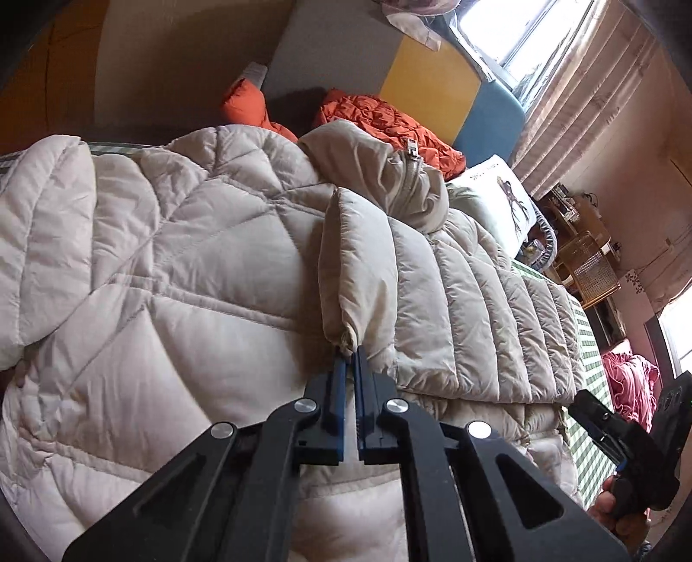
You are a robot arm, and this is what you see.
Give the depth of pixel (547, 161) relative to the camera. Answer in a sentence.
Seen from the camera, pixel (547, 161) lies at a depth of 40.7 inches.
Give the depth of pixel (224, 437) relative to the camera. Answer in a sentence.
Seen from the camera, pixel (224, 437) lies at a depth of 2.5 inches.
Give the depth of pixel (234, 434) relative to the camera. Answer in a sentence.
Seen from the camera, pixel (234, 434) lies at a depth of 2.6 inches.
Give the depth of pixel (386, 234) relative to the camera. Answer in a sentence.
Seen from the camera, pixel (386, 234) lies at a depth of 6.3 inches.
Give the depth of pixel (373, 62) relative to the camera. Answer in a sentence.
Seen from the camera, pixel (373, 62) lies at a depth of 23.8 inches.
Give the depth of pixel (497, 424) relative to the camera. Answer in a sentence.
Seen from the camera, pixel (497, 424) lies at a depth of 5.6 inches.
